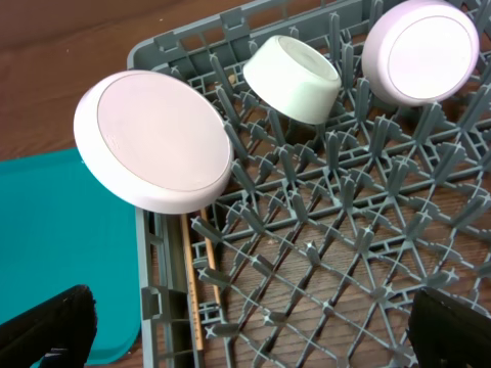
- the white bowl at (150, 137) z-depth: 351 millimetres
- object width the white bowl at (150, 137): 174 millimetres
- distant one of the teal tray at (33, 230), the grey rack at (332, 208): The teal tray
- 3D dist the teal tray at (33, 230) to the white bowl at (150, 137): 295 millimetres
